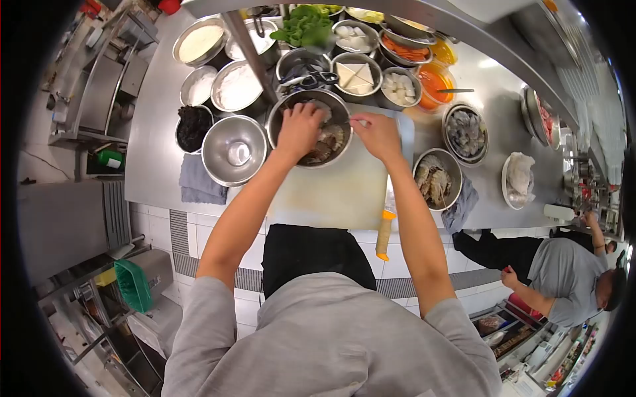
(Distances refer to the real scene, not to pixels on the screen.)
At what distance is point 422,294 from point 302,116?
428 millimetres

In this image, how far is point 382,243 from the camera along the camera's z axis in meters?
0.527

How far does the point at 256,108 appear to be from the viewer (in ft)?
1.676

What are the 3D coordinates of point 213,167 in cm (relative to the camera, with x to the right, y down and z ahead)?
(-26.4, -6.3, 41.6)

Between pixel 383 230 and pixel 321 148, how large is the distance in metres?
0.271

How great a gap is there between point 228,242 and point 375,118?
353 millimetres

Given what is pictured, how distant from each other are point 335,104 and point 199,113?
372 mm

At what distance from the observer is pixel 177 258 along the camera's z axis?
1.279 metres

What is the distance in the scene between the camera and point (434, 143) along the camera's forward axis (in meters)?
0.554

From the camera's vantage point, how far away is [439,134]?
55.8cm

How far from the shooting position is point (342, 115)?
49.6 cm

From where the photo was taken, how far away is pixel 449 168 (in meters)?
0.544

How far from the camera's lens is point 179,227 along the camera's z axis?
1277 mm

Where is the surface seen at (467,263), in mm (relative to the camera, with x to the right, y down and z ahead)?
(1249, 614, 1434)

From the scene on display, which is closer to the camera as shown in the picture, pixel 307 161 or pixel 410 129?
pixel 307 161

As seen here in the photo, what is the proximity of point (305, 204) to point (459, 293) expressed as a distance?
76.04 inches

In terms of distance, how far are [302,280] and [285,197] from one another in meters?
0.215

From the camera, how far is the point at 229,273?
0.295m

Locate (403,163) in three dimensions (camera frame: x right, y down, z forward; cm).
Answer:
(14.8, -6.0, 37.4)
